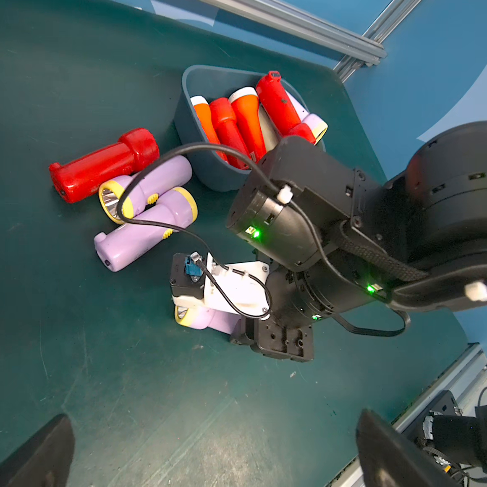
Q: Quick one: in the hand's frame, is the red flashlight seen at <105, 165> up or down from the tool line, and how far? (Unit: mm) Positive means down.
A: -24
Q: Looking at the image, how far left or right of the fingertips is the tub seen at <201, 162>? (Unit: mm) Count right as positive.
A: -19
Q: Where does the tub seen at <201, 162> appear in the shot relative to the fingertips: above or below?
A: above
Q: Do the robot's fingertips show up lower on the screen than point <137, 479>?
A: no
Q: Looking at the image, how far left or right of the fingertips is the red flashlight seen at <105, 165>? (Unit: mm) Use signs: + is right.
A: -121
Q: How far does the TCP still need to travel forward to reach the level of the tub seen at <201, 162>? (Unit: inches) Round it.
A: 13
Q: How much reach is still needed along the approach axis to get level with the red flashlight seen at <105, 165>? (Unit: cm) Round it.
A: 25
